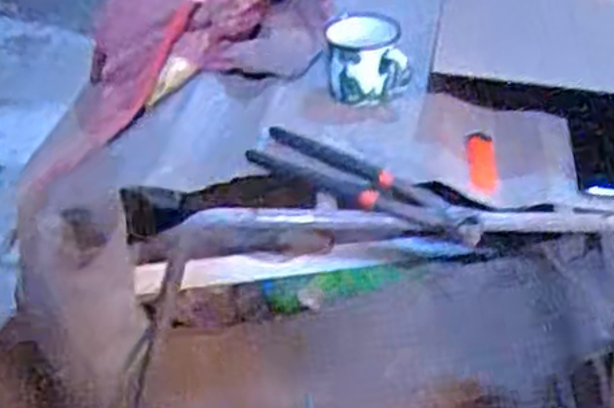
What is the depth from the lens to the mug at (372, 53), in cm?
87.9
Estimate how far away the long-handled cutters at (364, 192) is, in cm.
78.0
